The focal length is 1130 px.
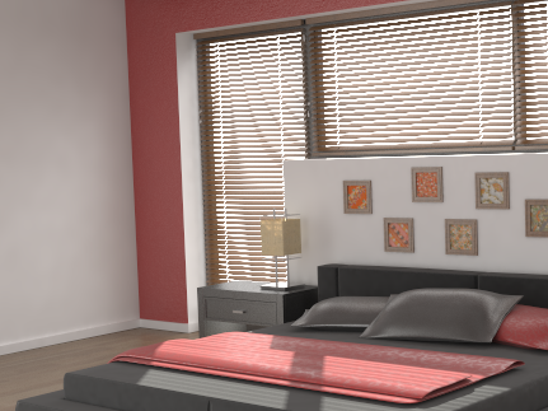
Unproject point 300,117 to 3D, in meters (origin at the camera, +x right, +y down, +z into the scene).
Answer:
(0.17, -0.57, 7.40)

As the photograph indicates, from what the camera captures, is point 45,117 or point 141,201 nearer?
point 45,117

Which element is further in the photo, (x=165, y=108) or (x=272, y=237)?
(x=165, y=108)

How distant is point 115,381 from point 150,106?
3481 millimetres

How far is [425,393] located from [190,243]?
3844mm

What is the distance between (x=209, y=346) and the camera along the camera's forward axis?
537cm

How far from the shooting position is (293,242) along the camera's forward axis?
6.89 m

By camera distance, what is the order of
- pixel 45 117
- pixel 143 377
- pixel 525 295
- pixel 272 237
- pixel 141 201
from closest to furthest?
pixel 143 377, pixel 525 295, pixel 272 237, pixel 45 117, pixel 141 201

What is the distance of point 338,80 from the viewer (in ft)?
23.6

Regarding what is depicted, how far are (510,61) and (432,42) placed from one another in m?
0.53

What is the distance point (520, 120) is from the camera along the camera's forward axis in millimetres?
6463

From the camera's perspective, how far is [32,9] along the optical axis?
7.49 meters

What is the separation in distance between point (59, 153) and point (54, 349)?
134 cm

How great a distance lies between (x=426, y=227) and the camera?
6.52m

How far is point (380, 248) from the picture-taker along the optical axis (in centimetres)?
673

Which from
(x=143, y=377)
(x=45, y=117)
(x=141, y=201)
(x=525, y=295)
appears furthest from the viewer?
(x=141, y=201)

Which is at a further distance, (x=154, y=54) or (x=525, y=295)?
(x=154, y=54)

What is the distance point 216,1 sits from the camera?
7560mm

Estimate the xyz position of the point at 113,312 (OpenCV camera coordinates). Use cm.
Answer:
(-116, 77, 806)

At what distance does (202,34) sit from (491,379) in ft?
13.0

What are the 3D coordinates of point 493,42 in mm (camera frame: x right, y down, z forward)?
(1233, -916, 6489)

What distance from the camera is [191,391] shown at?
464 centimetres

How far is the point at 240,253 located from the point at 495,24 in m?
2.40
